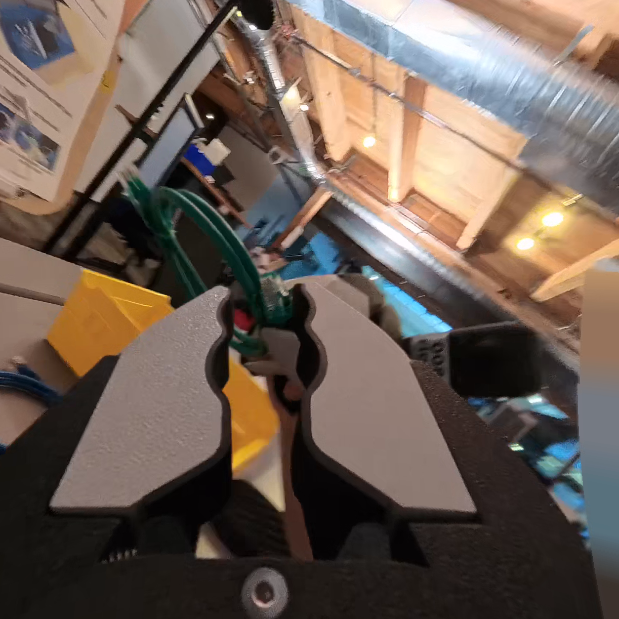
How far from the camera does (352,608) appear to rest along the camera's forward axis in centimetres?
4.8

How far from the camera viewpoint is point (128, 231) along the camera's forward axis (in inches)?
115.50

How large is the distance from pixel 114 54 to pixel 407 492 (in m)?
0.581

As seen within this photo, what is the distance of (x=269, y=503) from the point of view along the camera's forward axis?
508mm

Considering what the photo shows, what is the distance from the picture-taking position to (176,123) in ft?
3.307

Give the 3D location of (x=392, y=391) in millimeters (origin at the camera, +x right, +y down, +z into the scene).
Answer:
(17, 18, 88)

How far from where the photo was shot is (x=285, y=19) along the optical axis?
403.6 centimetres

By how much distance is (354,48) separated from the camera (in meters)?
4.391

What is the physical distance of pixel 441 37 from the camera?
2467 mm

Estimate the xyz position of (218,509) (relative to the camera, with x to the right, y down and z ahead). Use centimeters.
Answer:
(-1.8, 3.8, 7.4)

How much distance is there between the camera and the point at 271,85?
4.802m

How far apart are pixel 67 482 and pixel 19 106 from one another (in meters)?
0.463

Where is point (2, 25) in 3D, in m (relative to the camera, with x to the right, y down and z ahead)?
(-0.280, -0.258, 0.339)

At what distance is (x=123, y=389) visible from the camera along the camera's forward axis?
0.081 m
